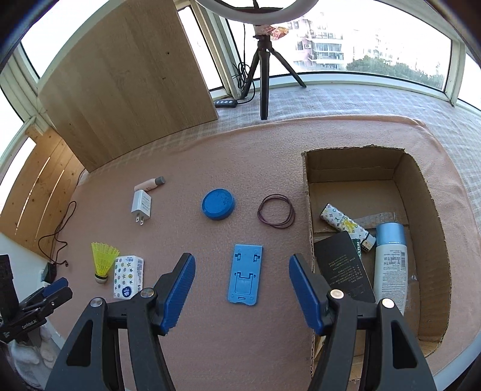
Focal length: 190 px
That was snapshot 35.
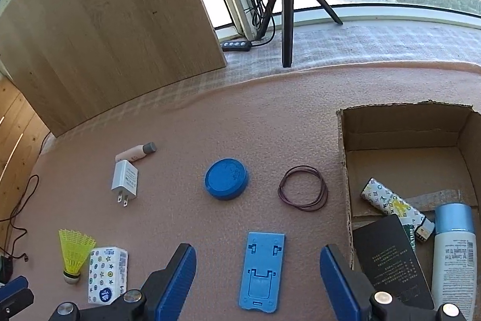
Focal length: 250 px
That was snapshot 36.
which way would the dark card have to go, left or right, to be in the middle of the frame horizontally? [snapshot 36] left
